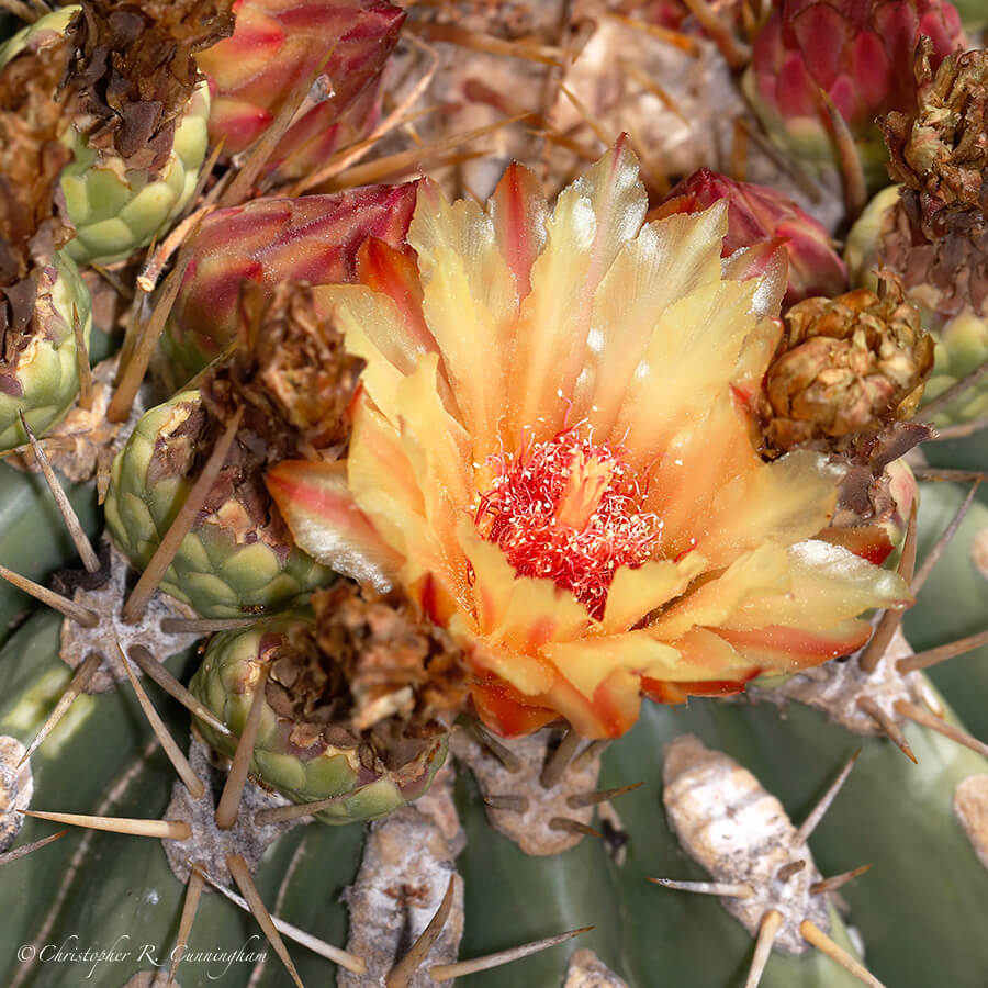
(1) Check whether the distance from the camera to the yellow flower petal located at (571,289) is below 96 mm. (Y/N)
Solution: N.
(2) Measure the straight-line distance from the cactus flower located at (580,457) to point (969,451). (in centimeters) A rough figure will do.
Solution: 7 cm.
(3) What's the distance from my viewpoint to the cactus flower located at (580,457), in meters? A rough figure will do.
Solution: 0.19 m.
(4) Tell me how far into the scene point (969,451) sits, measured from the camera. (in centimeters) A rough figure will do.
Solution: 24 cm.
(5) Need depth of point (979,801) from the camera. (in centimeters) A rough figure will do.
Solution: 21 cm.
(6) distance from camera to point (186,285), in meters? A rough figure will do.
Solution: 0.19 m.
